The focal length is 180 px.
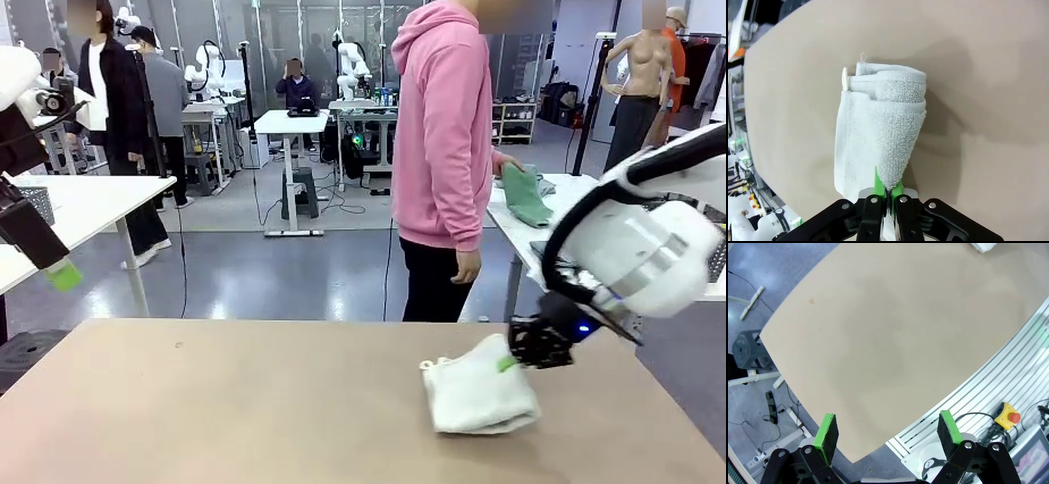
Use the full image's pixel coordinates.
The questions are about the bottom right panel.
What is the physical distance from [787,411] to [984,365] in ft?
5.785

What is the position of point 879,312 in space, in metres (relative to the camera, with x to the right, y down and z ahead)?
(-0.024, -0.156, 0.507)

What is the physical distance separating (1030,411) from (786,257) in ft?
7.765

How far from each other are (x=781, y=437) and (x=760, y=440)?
43.9 cm

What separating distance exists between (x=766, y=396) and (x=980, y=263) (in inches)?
81.04

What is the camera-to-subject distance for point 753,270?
157.7 centimetres

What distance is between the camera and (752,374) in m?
1.532

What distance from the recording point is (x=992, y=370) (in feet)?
1.965

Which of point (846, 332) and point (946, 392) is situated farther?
point (846, 332)

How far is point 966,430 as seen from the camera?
628 millimetres

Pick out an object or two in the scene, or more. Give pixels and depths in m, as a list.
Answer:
- yellow stop button [1008, 415]: 0.536 m

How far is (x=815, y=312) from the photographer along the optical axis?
0.537m

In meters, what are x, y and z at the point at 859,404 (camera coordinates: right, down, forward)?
(-0.085, 0.112, 0.535)

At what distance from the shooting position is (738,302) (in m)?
1.377

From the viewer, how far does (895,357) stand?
1.672ft

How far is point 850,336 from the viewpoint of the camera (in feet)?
1.722

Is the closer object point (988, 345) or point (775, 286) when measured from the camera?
point (988, 345)

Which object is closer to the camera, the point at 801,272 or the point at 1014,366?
the point at 1014,366
